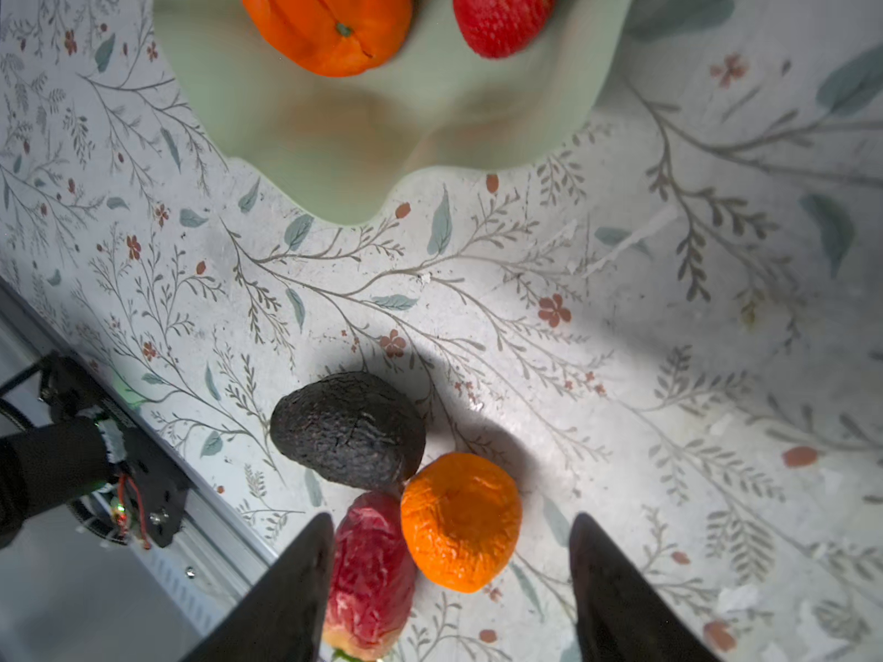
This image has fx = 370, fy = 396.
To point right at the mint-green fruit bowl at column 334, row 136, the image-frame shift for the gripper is up.
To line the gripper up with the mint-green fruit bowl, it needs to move 5.2 cm left.
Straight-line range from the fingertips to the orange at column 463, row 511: 5.9 cm.
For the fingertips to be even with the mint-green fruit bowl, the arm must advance 12.6 cm.
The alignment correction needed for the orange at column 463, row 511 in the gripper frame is 0.5 cm right and 4.3 cm down.
